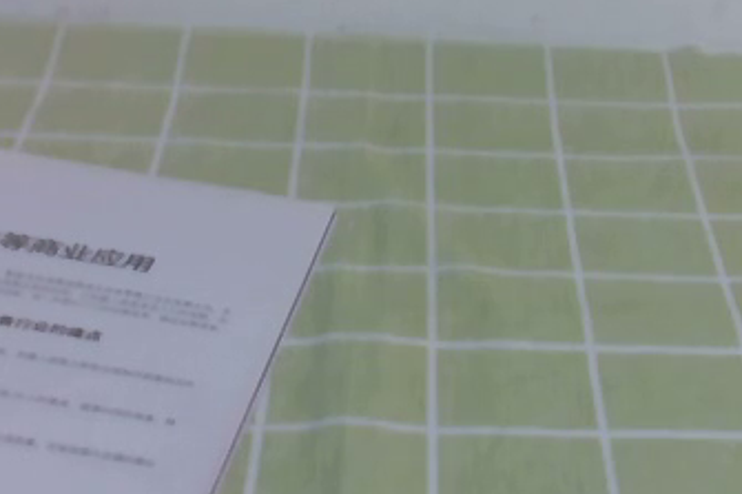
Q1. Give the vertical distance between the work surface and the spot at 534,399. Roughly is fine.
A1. 0 centimeters

